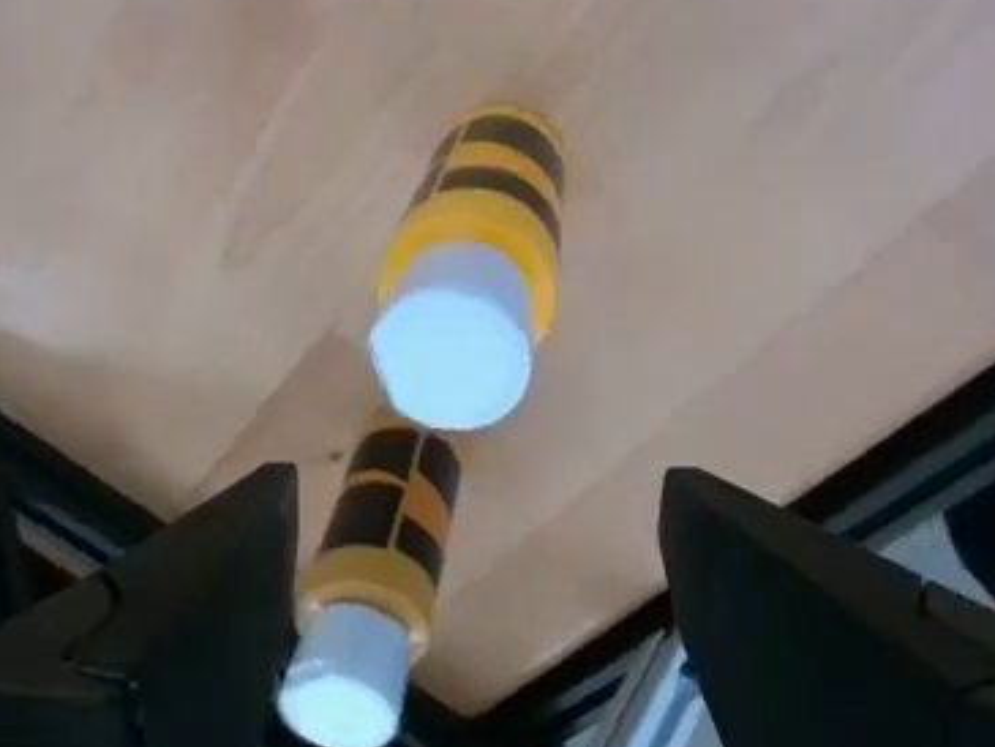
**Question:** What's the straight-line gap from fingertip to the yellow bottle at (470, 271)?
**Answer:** 49 millimeters.

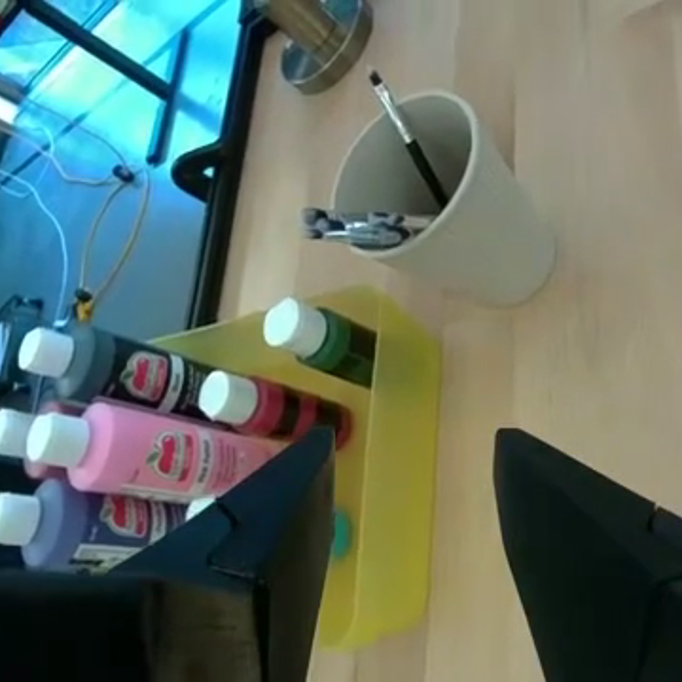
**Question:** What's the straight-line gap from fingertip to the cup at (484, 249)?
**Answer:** 195 millimeters.

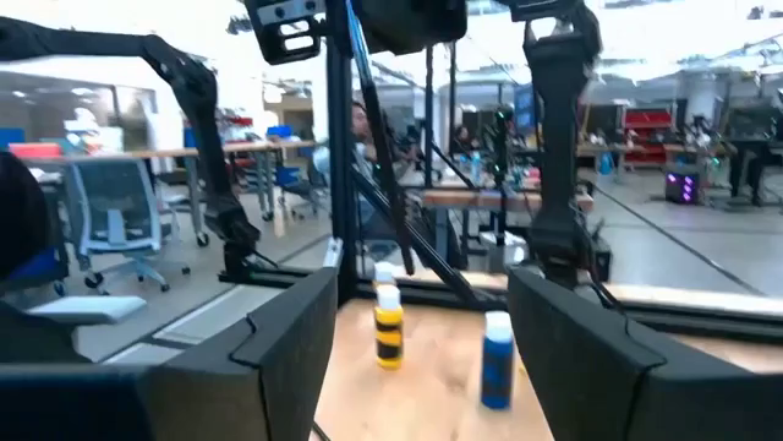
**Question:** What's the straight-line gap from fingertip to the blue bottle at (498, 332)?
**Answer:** 332 millimeters.

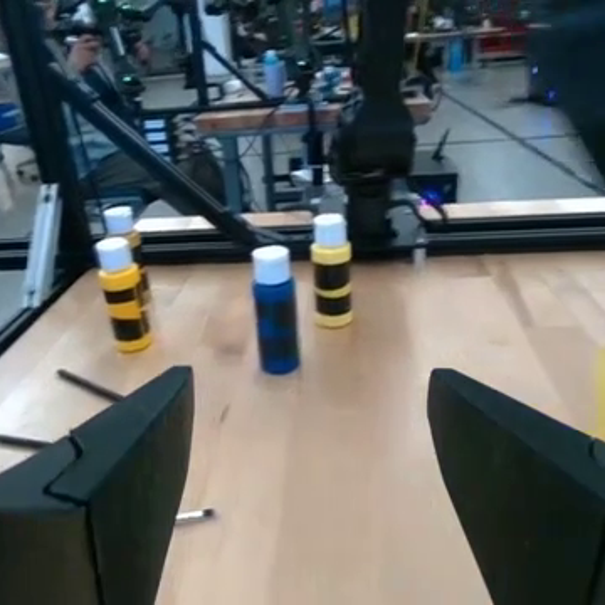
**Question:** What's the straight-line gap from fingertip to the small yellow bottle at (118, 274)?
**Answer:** 383 millimeters.

